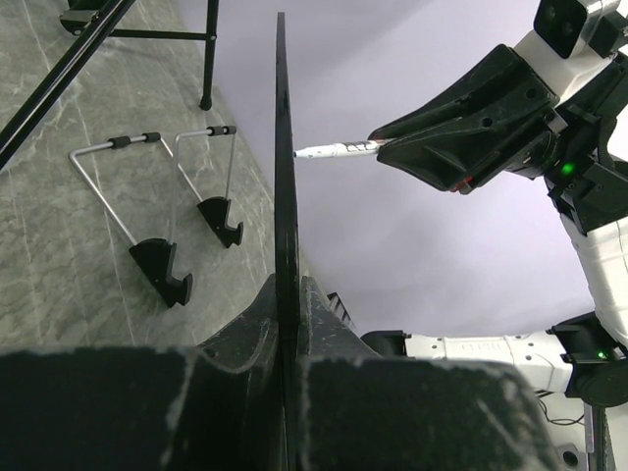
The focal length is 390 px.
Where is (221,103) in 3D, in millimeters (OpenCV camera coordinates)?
(-172, -254, 722)

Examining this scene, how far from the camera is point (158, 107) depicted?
519 mm

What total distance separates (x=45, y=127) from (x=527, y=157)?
42.3 cm

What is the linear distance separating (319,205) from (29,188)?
1.794 ft

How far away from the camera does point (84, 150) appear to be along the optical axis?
365mm

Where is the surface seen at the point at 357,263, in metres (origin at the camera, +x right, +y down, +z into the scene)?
(0.094, 0.053, 0.807)

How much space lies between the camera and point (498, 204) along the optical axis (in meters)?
0.722

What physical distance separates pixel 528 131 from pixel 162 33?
0.420m

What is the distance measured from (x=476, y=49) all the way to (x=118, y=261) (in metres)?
0.664

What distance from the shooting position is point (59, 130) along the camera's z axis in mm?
351

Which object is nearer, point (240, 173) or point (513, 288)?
point (240, 173)

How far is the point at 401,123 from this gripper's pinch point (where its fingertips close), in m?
0.181

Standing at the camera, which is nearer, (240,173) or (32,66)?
(32,66)

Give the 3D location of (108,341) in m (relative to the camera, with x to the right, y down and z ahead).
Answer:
(-0.164, 0.084, 0.307)

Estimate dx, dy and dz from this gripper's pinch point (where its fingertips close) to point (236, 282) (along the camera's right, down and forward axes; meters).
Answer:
(-0.095, 0.041, 0.363)

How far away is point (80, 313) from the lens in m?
0.296

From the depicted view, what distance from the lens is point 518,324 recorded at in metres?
0.771

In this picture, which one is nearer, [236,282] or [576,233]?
[576,233]

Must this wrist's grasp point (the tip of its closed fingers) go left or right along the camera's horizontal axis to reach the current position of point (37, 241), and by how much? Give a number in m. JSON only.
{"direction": "left", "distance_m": 0.203}

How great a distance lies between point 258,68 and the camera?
0.749 m

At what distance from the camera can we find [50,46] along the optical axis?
1.270ft

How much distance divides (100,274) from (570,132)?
17.27 inches

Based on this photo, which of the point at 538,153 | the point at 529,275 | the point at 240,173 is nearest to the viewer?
the point at 538,153

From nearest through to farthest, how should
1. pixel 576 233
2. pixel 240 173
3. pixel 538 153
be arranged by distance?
pixel 538 153 → pixel 576 233 → pixel 240 173

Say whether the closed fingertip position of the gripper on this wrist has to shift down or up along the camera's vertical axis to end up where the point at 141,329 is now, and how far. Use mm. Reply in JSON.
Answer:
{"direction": "down", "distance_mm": 64}

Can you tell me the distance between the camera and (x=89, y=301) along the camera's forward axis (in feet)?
1.006

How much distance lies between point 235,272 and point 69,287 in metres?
0.237
